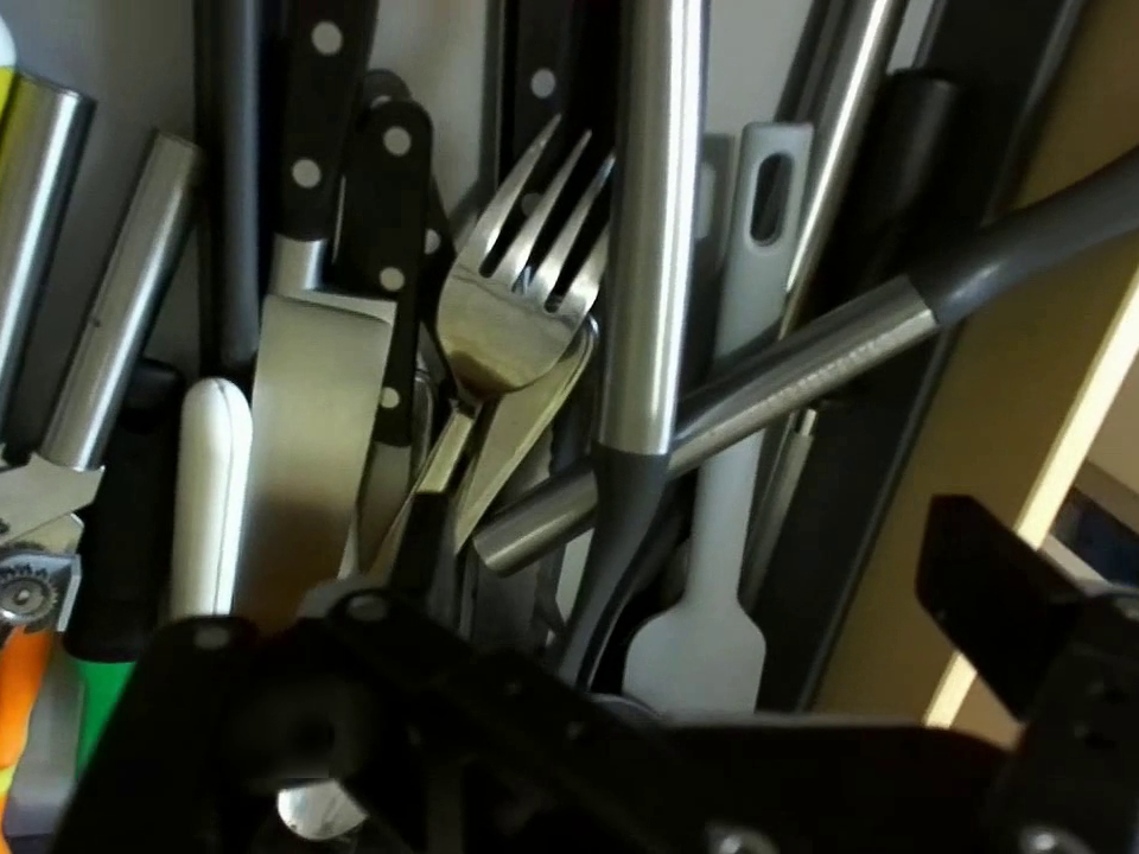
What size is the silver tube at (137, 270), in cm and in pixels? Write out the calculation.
Physical span ≈ 9.8 cm
Endpoints: (67, 466), (185, 141)
Span in the image = √((185 - 67)² + (466 - 141)²) = 346 px
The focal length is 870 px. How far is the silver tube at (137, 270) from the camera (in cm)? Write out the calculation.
Depth = focal length × physical span / span in the image = 870 × 9.8 / 346 = 24.6 cm
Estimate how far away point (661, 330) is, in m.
0.235
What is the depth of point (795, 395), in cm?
25.2
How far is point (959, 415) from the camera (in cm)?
28.5
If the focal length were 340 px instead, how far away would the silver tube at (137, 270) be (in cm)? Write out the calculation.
Depth = focal length × physical span / span in the image = 340 × 9.8 / 346 = 9.6 cm
